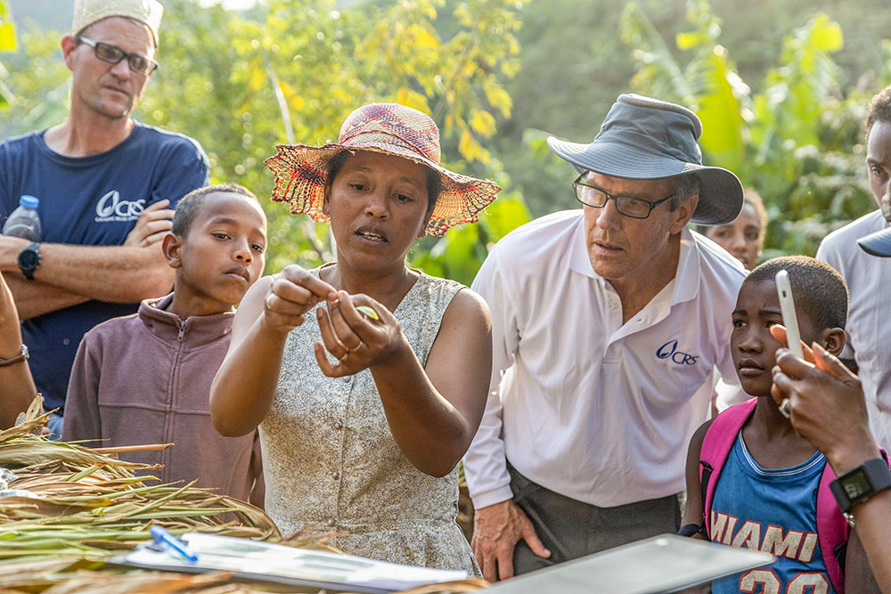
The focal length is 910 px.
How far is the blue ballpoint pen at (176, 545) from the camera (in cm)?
153.7
